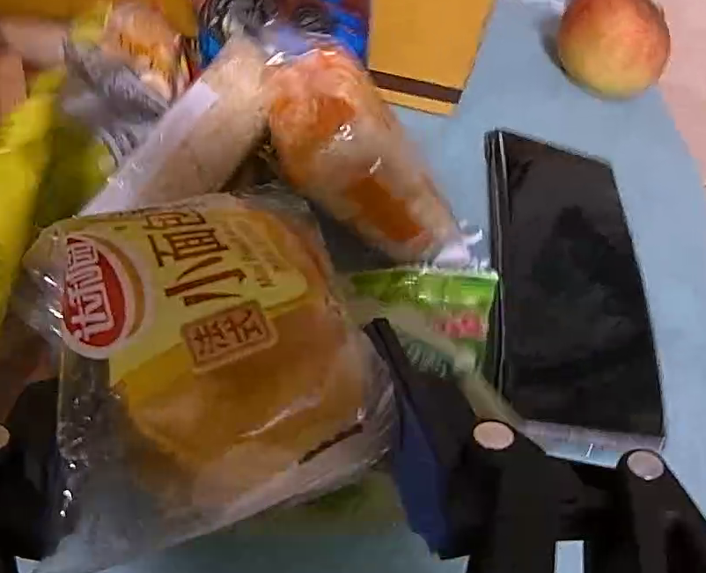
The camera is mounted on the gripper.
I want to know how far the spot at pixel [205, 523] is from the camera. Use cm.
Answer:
about 8.4 centimeters
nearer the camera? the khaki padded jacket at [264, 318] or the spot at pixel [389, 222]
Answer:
not visible
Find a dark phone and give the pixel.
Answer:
[571, 281]
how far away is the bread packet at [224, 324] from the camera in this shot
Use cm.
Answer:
about 9.8 centimeters
